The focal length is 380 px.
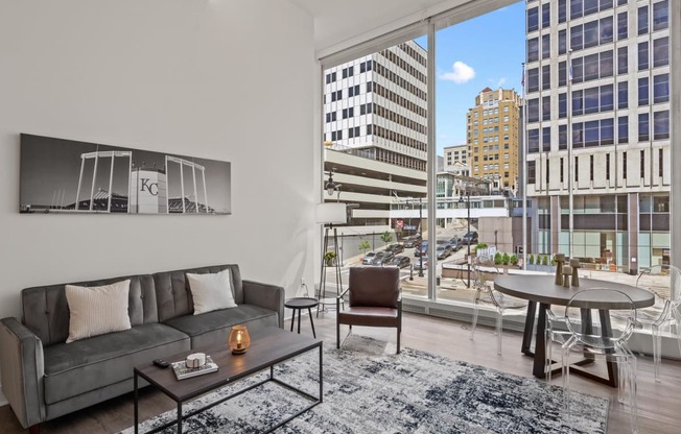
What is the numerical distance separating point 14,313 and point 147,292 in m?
0.92

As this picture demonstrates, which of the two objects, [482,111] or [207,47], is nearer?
[207,47]

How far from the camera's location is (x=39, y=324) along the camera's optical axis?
2.74m

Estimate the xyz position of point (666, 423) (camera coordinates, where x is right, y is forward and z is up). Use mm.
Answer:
(2181, 2523, -1379)

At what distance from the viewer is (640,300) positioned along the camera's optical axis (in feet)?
8.98

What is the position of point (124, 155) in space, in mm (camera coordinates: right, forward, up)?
(-1967, 3443, 557)

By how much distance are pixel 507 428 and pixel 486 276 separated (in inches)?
99.3

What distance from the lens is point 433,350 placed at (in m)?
3.85

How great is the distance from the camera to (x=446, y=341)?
13.5 ft

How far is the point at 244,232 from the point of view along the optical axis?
4555mm

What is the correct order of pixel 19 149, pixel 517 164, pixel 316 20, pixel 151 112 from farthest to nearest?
1. pixel 316 20
2. pixel 517 164
3. pixel 151 112
4. pixel 19 149

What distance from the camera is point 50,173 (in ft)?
9.85

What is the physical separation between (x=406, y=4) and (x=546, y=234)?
11.4ft

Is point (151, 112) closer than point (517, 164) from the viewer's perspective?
Yes

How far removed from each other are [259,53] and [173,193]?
2143mm

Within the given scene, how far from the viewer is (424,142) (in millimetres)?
5375

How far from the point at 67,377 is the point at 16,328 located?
481 millimetres

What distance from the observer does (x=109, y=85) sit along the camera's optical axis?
3371mm

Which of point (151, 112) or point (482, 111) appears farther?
point (482, 111)

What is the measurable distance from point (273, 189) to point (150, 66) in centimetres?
193

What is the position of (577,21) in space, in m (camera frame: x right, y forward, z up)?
(2.69, 4.30, 2.23)

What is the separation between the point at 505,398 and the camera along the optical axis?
2.84m

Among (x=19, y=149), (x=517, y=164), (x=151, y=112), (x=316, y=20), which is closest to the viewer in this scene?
(x=19, y=149)
